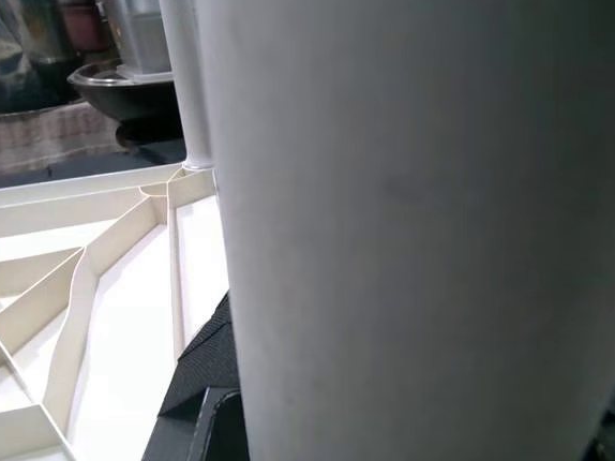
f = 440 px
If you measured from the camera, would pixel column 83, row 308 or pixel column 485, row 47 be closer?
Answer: pixel column 485, row 47
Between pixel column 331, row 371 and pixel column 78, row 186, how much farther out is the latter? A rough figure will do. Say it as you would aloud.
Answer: forty-one centimetres
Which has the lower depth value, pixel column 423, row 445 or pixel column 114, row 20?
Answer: pixel column 423, row 445
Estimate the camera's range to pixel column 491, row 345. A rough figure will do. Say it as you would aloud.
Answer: five centimetres
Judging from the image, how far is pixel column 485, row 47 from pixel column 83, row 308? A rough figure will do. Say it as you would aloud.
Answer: thirty-three centimetres
